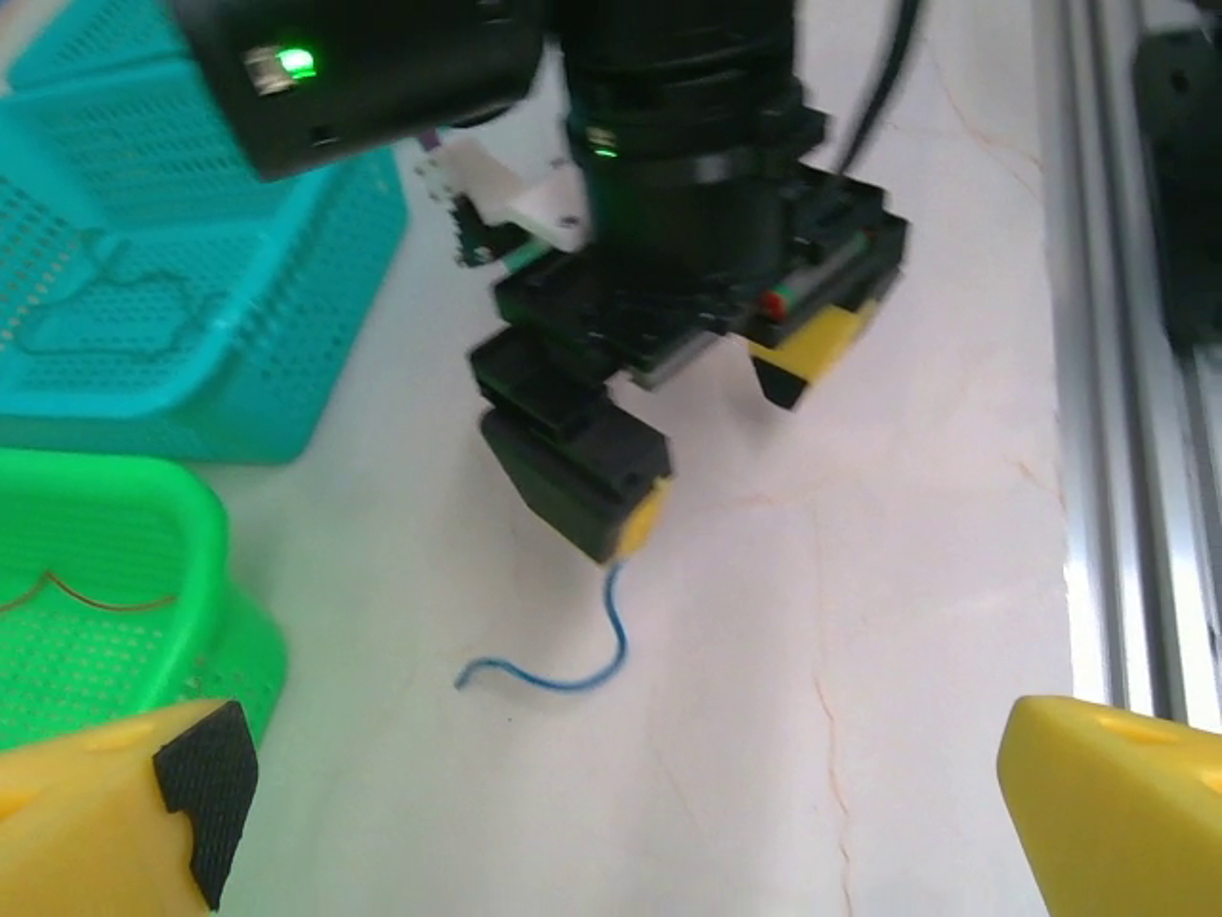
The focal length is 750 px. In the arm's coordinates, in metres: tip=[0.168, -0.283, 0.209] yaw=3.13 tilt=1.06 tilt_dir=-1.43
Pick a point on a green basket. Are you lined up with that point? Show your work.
Green basket: pixel (128, 530)
Where the gripper would land if it went straight down: (785, 871)
Gap right in the picture ≈ -0.252 m
Gap up in the picture ≈ 0.130 m
Picture right, in the arm's axes = (cos(yaw), sin(yaw)) = (cos(3.13), sin(3.13)) = (-1.000, 0.012)
Picture up, in the arm's axes = (-sin(yaw), cos(yaw)) = (-0.012, -1.000)
Move = gap right * picture right + gap up * picture up = -0.252 * (-1.000, 0.012) + 0.130 * (-0.012, -1.000) = (0.250, -0.133) m
New position = tip + move = (0.168, -0.283) + (0.250, -0.133) = (0.418, -0.416) m
Distance to move = sqrt(0.250^2 + (-0.133)^2) = 0.283 m
Lined up (within 0.02 m)? 0.283 >= 0.02, so no
